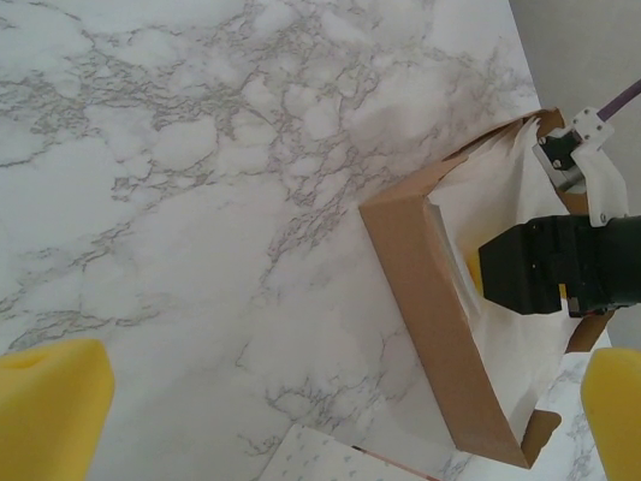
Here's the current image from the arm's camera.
<question>Distance from camera: which is greater, the spot at (530, 61) or the spot at (218, 315)?
a) the spot at (218, 315) b) the spot at (530, 61)</question>
<answer>b</answer>
<question>When you look at this photo, can you tell me which of the two, the spot at (84, 24) or the spot at (634, 213), is positioned farther away from the camera that took it?
a) the spot at (84, 24) b) the spot at (634, 213)</question>
<answer>b</answer>
<question>Please estimate how far the spot at (530, 61) lies from the spot at (380, 165).
a) 6.7 inches b) 27.2 inches c) 13.5 inches d) 3.3 inches</question>
<answer>c</answer>
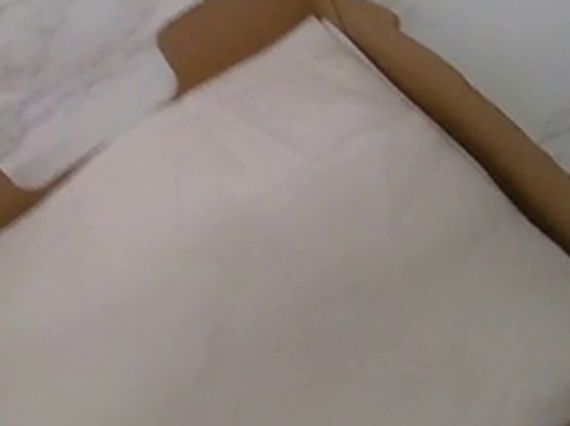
<question>Distance from camera: which is greater, the spot at (427, 416) or the spot at (331, 27)?
a) the spot at (331, 27) b) the spot at (427, 416)</question>
<answer>a</answer>
<question>When you look at this photo, can you tell me which of the two, the spot at (401, 116) or the spot at (564, 307), is positioned farther away from the camera that took it?
a) the spot at (401, 116) b) the spot at (564, 307)</question>
<answer>a</answer>
<question>Please estimate how far the spot at (331, 27) lies from the spot at (401, 116).
a) 3.5 inches b) 2.4 inches</question>
<answer>b</answer>
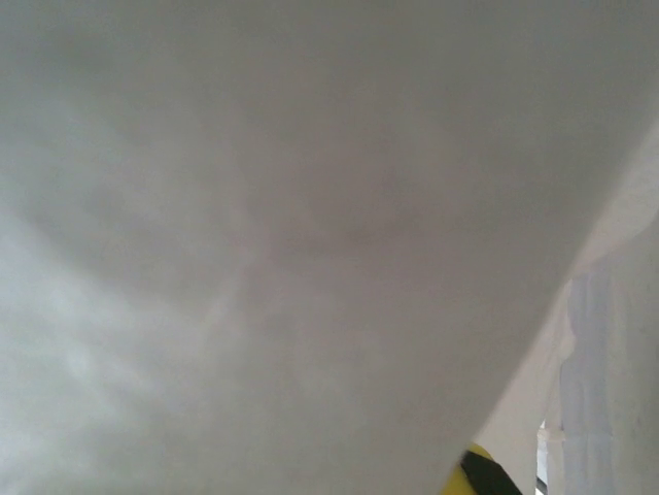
<question>Distance from camera: which is greater, the spot at (612, 204) or the spot at (619, 372)?
a) the spot at (612, 204) b) the spot at (619, 372)</question>
<answer>b</answer>
<question>When you look at this photo, can you tell me which of the two, the spot at (637, 198) or the spot at (639, 423), is positioned farther away from the camera that took it?
a) the spot at (639, 423) b) the spot at (637, 198)</question>
<answer>a</answer>
<question>Please estimate how far the spot at (640, 392) lies from the spot at (637, 198).
a) 5.3 inches b) 25.9 inches c) 9.0 inches d) 15.2 inches</question>
<answer>a</answer>
